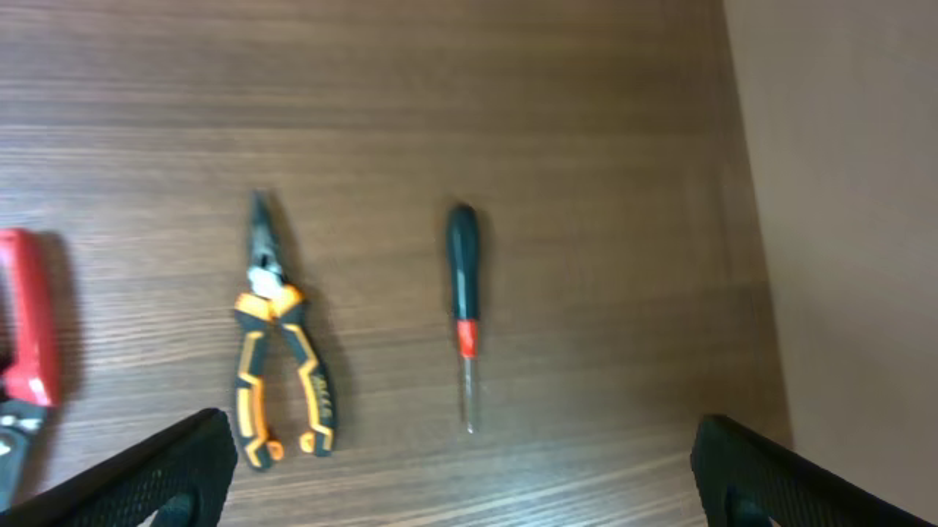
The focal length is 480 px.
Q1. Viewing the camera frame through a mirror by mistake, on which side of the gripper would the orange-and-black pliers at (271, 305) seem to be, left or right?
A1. Right

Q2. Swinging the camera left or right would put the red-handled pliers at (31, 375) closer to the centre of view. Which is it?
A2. Left

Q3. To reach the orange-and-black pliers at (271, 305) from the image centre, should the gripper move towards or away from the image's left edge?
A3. Towards

